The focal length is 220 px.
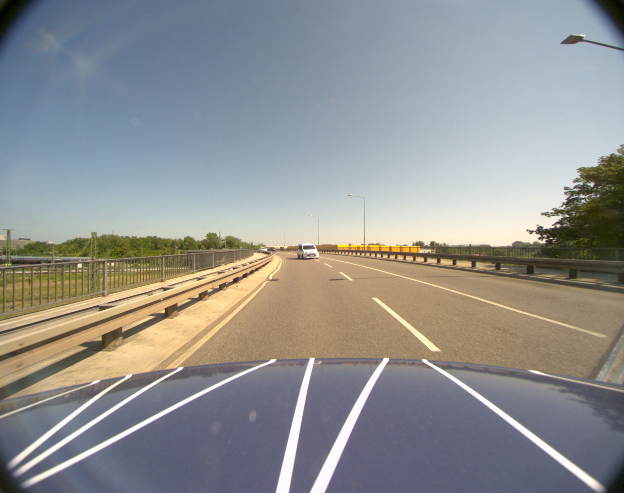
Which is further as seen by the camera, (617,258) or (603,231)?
(603,231)

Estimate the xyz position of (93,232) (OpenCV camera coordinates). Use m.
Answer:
(-25.08, -1.83, 25.00)

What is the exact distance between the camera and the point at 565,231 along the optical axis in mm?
13385

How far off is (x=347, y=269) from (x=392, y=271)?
289 centimetres

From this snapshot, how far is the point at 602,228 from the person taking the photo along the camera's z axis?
31.4 ft

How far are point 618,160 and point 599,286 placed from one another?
8344mm

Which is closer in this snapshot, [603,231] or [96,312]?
[96,312]

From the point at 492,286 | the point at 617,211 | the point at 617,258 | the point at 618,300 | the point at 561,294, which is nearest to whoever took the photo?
the point at 618,300

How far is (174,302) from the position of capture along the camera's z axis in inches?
160

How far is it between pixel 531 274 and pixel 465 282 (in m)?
2.65

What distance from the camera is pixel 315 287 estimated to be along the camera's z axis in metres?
8.60

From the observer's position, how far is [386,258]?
21306 millimetres

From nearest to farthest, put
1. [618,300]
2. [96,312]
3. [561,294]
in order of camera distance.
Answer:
[96,312], [618,300], [561,294]

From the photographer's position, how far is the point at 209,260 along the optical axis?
12371 millimetres

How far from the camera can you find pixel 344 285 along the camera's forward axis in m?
8.65

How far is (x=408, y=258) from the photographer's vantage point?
64.1 ft

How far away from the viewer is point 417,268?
13587 mm

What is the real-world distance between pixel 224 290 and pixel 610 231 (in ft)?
53.2

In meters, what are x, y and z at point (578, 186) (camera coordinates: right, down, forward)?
(16.04, -3.78, 13.24)

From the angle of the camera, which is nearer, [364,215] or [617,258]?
[617,258]

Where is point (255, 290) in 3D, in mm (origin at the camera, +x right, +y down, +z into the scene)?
(-2137, 1551, 8126)

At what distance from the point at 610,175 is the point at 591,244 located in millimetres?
4246

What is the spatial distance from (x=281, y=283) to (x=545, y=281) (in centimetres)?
991
